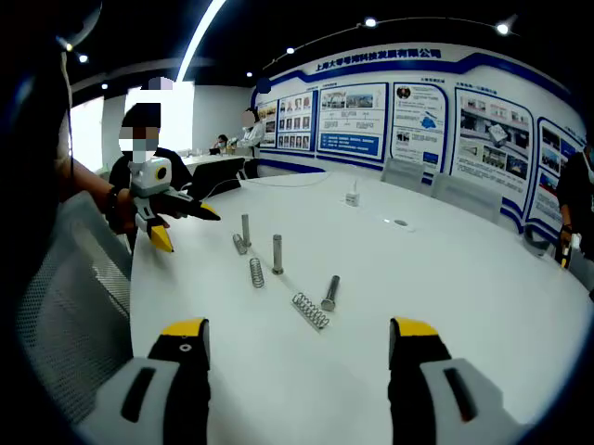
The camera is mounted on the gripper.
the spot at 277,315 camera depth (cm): 20.6
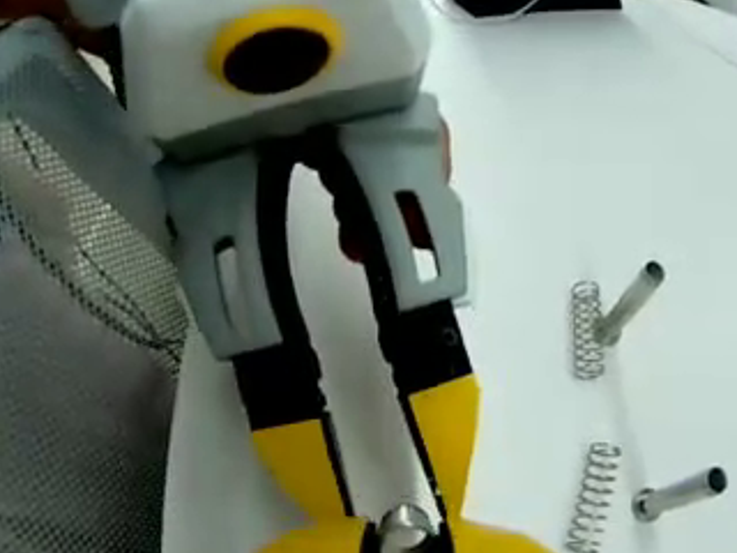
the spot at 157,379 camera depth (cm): 30.8
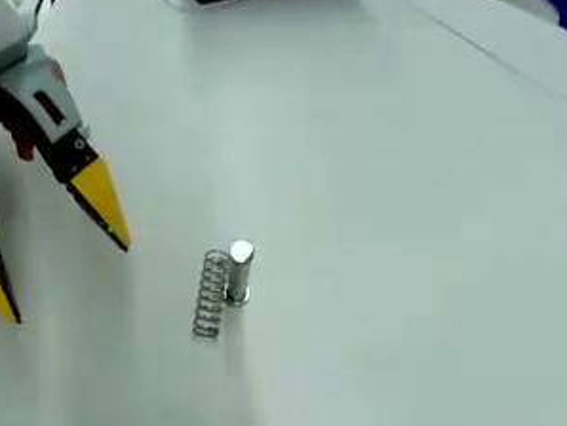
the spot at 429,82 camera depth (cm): 39.8
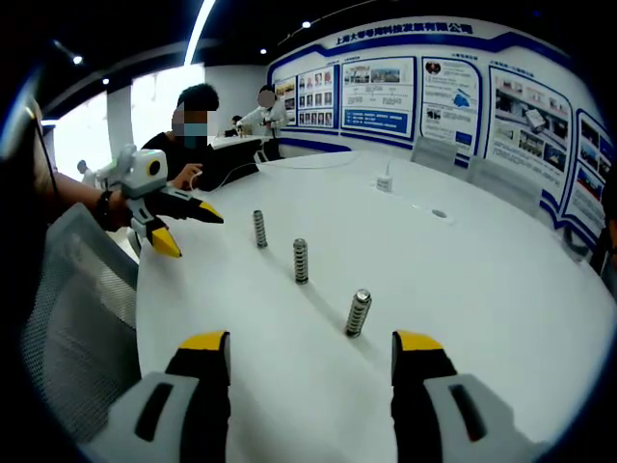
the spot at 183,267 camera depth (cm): 25.8
